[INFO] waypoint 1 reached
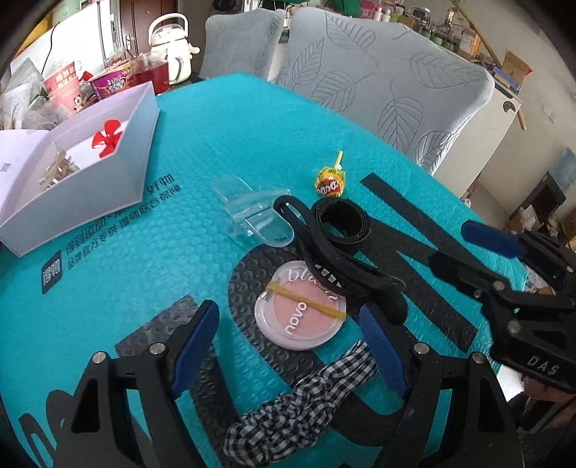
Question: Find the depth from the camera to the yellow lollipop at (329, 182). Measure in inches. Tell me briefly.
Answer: 6.5 inches.

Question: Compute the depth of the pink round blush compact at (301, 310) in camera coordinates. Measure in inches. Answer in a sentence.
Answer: The pink round blush compact at (301, 310) sits about 4.7 inches away.

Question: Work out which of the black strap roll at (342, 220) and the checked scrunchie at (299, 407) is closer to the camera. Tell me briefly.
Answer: The checked scrunchie, I think.

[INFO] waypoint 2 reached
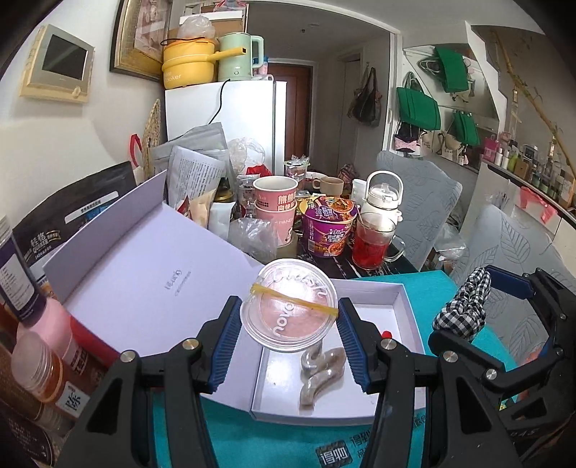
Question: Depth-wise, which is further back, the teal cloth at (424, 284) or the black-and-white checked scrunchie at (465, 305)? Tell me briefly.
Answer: That's the teal cloth.

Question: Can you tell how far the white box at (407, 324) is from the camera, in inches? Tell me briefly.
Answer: It's 11.7 inches away.

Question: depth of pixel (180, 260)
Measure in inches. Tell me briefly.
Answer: Somewhere near 10.1 inches.

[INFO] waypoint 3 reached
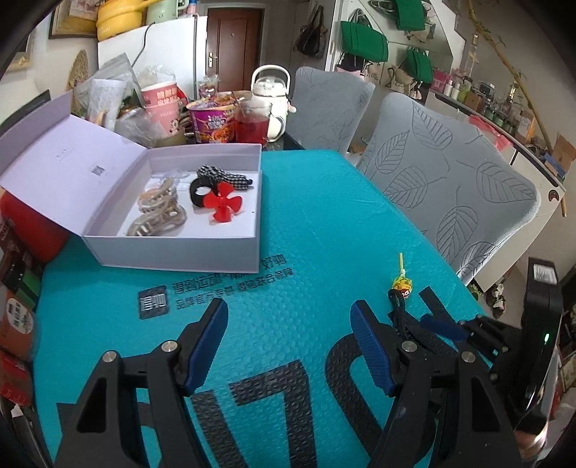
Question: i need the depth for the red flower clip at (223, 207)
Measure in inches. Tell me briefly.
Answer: 11.2 inches.

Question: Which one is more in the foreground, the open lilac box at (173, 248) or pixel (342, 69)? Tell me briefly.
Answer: The open lilac box at (173, 248) is in front.

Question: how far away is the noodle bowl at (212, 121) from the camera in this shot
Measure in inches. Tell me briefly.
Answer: The noodle bowl at (212, 121) sits about 16.8 inches away.

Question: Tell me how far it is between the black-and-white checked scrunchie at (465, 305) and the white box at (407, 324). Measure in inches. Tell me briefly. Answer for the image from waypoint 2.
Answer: It's about 9.0 inches.

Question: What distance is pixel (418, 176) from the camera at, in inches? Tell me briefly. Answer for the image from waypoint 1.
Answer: It's 8.1 inches away.

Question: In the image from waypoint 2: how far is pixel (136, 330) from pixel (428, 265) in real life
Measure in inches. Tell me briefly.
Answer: 70.6 inches

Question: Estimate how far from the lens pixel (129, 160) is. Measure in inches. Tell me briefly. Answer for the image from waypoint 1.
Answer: About 5.8 inches.

